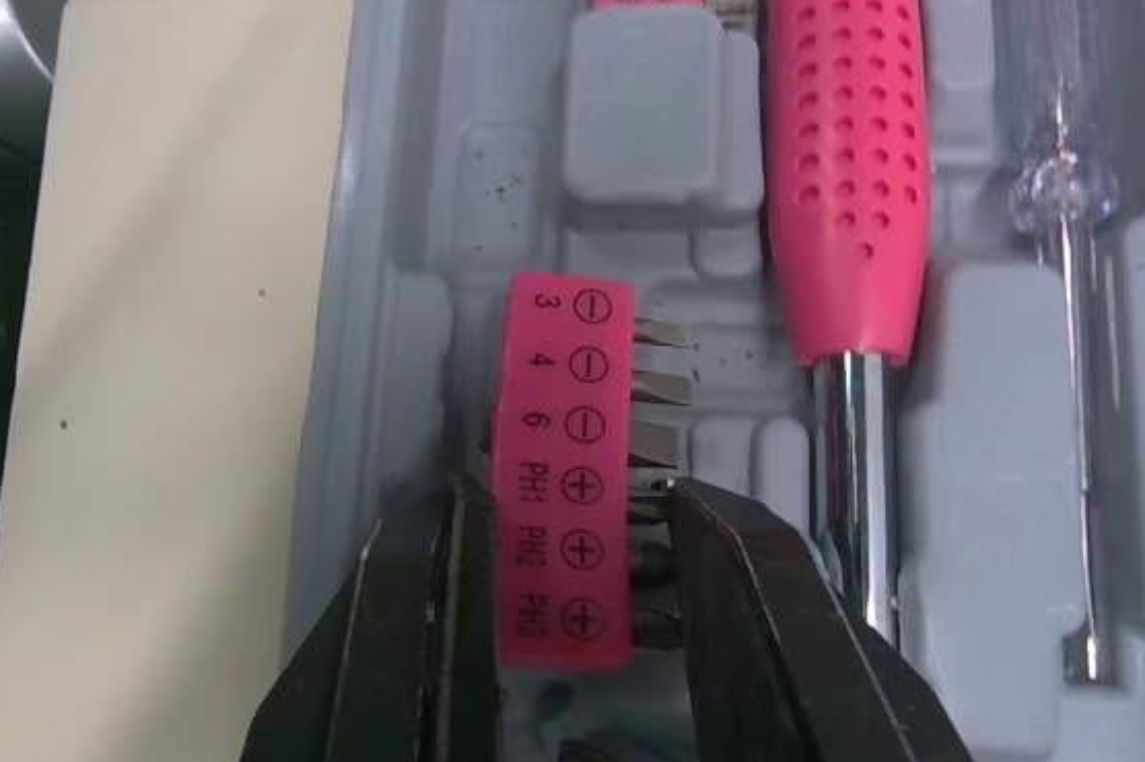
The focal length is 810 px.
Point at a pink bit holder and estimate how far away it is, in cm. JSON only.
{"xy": [571, 379], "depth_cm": 9.8}
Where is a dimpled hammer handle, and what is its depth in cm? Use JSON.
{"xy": [861, 132], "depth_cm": 10.4}
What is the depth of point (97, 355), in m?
0.131
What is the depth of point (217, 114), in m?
0.136
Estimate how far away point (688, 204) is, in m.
0.111
